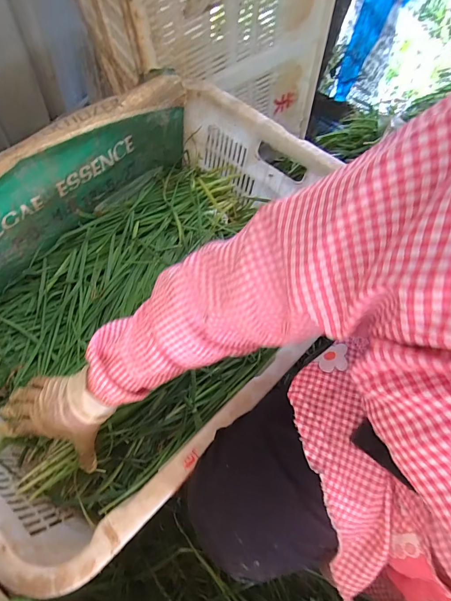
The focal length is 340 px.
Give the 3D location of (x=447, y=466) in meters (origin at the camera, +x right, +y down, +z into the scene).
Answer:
(0.112, 0.088, 0.186)

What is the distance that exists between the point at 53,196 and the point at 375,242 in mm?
503

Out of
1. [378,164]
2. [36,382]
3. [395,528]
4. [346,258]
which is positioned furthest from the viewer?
[36,382]

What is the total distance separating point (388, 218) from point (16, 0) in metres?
1.021

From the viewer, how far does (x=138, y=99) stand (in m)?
0.543

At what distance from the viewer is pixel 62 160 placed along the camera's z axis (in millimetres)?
506

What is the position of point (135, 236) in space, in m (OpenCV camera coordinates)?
(-0.175, -0.114, 0.615)

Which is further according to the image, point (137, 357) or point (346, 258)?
point (137, 357)

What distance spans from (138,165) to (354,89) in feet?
2.185

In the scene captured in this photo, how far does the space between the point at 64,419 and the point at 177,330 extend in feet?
0.635

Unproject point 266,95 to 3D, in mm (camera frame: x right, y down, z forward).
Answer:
(76, -442, 795)

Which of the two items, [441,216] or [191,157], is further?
[191,157]

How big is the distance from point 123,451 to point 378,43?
102.8 centimetres

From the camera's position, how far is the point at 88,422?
0.362m

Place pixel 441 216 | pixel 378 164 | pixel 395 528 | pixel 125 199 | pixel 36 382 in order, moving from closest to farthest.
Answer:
pixel 441 216 < pixel 378 164 < pixel 395 528 < pixel 36 382 < pixel 125 199

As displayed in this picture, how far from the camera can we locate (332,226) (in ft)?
0.654

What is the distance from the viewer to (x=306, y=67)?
77.1cm

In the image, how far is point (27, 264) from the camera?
561 millimetres

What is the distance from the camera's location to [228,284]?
10.71 inches

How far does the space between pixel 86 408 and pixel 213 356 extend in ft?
0.529

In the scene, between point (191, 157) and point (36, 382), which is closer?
point (36, 382)

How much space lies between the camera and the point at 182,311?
0.308 m

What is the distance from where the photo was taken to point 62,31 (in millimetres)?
858
